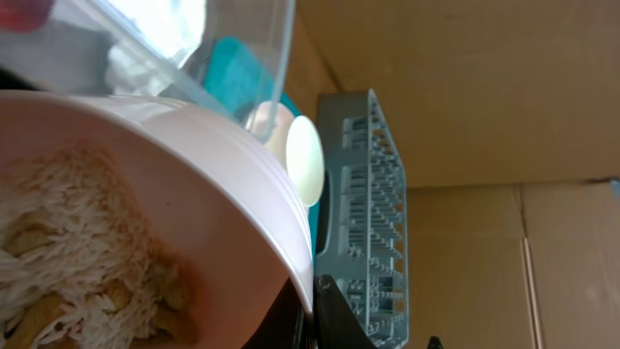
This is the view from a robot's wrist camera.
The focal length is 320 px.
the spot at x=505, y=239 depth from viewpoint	108 centimetres
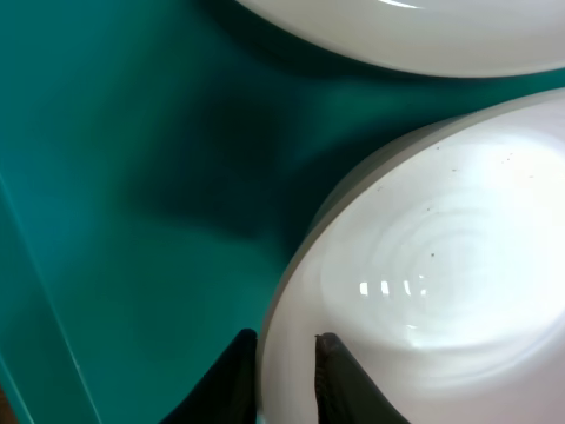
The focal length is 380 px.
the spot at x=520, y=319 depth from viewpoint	12 centimetres
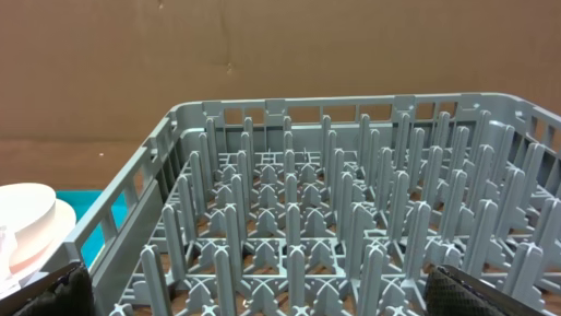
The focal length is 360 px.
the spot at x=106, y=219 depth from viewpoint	29 centimetres
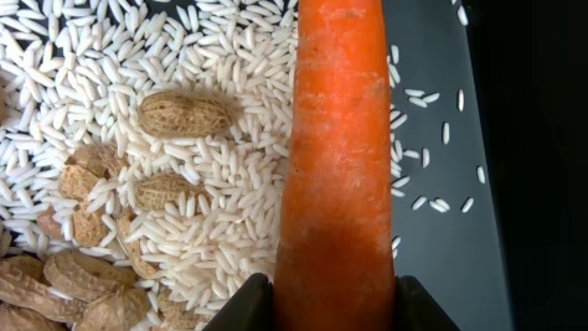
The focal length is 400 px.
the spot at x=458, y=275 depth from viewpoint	14 centimetres
